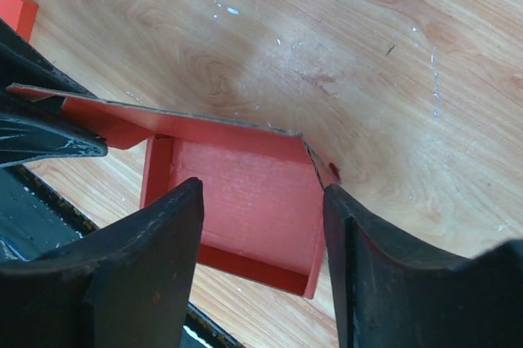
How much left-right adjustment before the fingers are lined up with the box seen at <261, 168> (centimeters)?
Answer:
0.5 cm left
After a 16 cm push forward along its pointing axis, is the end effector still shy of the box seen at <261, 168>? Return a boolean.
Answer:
False
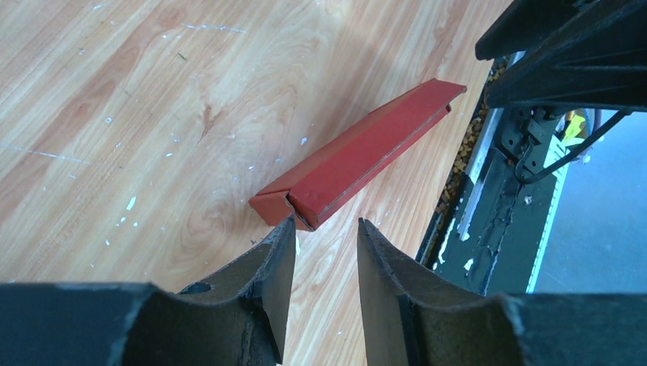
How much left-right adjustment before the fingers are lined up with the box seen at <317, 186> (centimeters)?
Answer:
0.4 cm left
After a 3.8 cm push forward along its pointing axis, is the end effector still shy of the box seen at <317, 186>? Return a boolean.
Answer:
False
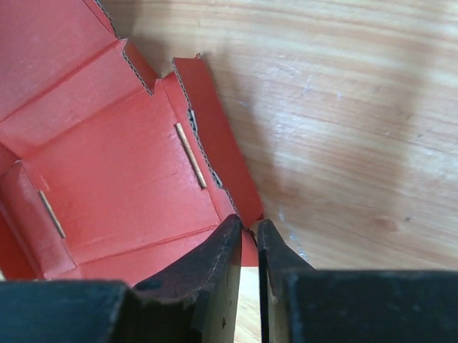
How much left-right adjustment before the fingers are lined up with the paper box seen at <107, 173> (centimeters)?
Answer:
8.1 cm left
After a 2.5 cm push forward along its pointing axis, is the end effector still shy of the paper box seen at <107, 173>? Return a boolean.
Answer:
True
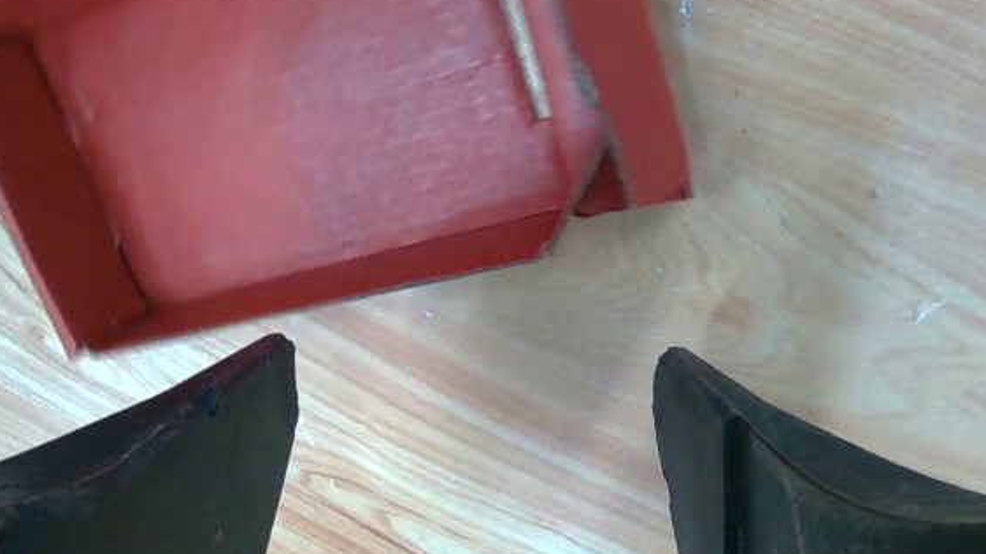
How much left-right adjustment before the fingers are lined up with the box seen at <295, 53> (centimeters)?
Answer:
4.1 cm left
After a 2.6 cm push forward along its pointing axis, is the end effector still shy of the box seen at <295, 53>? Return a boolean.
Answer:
True
